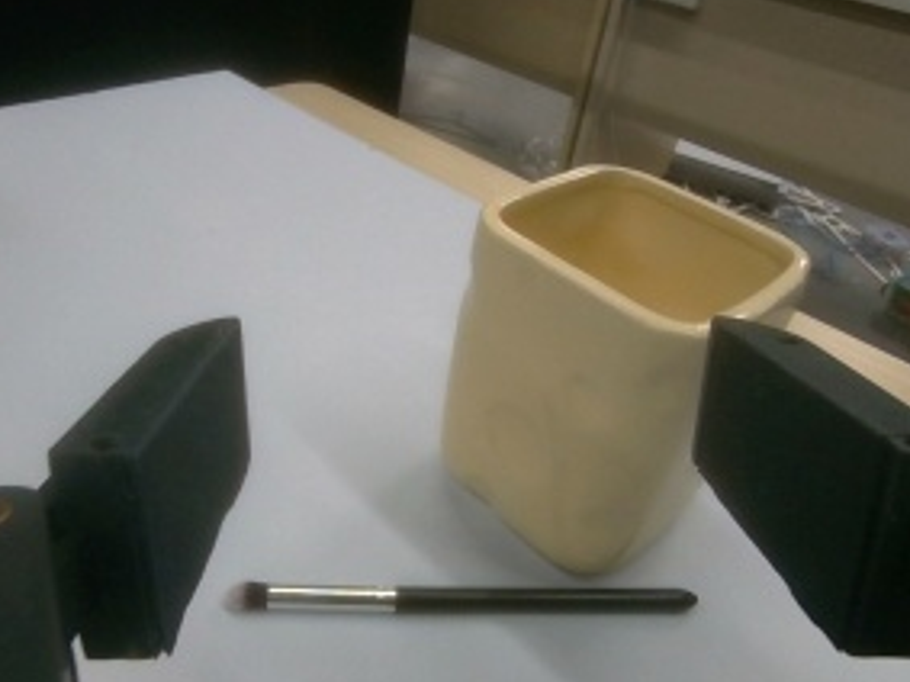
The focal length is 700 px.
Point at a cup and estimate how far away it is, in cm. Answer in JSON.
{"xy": [612, 358], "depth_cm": 18.7}
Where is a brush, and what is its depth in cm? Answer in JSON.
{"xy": [461, 596], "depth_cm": 22.7}
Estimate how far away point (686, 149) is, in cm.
224.9
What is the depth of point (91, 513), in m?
0.067
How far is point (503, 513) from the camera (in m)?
0.255
